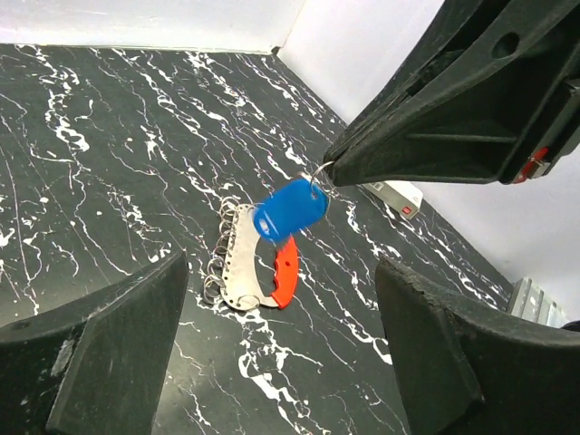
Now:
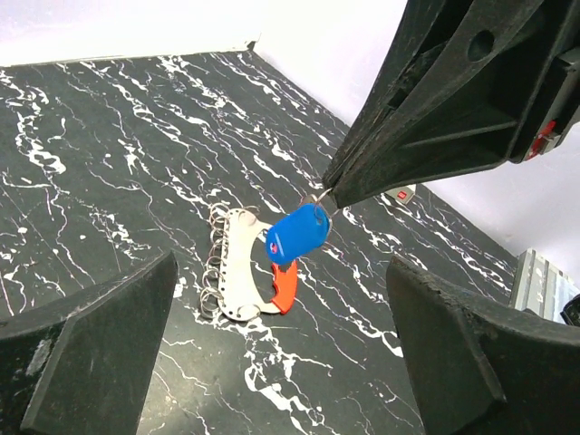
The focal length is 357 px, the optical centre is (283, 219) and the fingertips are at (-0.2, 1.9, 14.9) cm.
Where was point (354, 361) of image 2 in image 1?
[344, 362]
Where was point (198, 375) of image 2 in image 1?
[195, 356]
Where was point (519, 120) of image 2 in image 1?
[519, 136]
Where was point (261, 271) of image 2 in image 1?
[264, 266]
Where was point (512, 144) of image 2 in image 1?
[506, 162]
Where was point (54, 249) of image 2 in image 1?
[72, 221]
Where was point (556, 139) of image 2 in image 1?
[546, 165]
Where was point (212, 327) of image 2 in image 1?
[212, 313]
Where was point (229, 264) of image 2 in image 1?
[234, 255]
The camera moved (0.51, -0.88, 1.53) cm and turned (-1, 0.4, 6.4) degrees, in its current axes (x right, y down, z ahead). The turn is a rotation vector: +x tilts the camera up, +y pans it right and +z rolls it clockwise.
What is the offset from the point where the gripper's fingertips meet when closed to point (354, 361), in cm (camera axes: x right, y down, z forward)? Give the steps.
Same point in image 1: (344, 362)
Lens distortion: small
Corrected for the turn = (344, 362) rotated by (1, -0.4, -6.4) degrees = (356, 347)
Shift in y = 347 - 361 = -14 px
Pixels from centre = 347 - 219 = 128 px
Depth = (focal length × move down - pixels from centre × move ahead) / shift = (357 × (-0.88) - 128 × 1.53) / (-14) = (-314.16 - 195.84) / (-14) = -510 / (-14) = 36.4 cm
Right of the camera = (x - centre x) × depth / focal length = (354 - 283) × 36.4 / 357 = 7.2 cm
Down from the camera = (y - centre y) × depth / focal length = (361 - 219) × 36.4 / 357 = 14.5 cm
Offset = (right, down, depth) - fingertips = (7.2, 14.5, 36.4) - (-0.2, 1.9, 14.9) = (7.4, 12.6, 21.5) cm
Between the fingers? no
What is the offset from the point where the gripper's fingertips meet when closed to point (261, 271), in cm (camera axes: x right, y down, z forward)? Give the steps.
Same point in image 1: (264, 266)
Lens distortion: small
Corrected for the turn = (264, 266) rotated by (1, -0.4, -6.4) degrees = (267, 262)
Shift in y = 262 - 271 = -9 px, too small to triangulate
Depth by eye ≈ 39.7 cm
Right of the camera = (x - centre x) × depth / focal length = (261 - 283) × 39.7 / 357 = -2.4 cm
Down from the camera = (y - centre y) × depth / focal length = (271 - 219) × 39.7 / 357 = 5.8 cm
Offset = (right, down, depth) - fingertips = (-2.4, 5.8, 39.7) - (-0.2, 1.9, 14.9) = (-2.2, 3.9, 24.8) cm
Between the fingers? no
